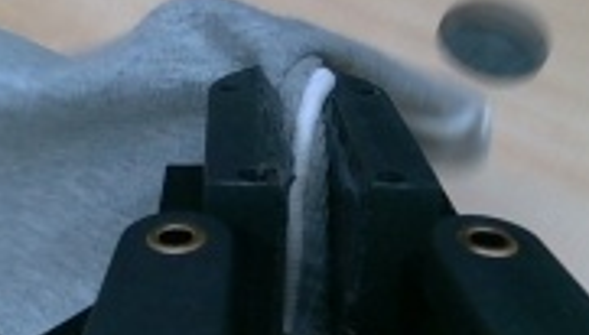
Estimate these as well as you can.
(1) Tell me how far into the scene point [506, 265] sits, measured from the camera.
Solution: 7.0 cm
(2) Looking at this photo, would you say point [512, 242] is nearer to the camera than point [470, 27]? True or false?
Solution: True
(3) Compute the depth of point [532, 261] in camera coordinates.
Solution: 7.1 cm
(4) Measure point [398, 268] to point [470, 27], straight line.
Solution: 27.4 cm
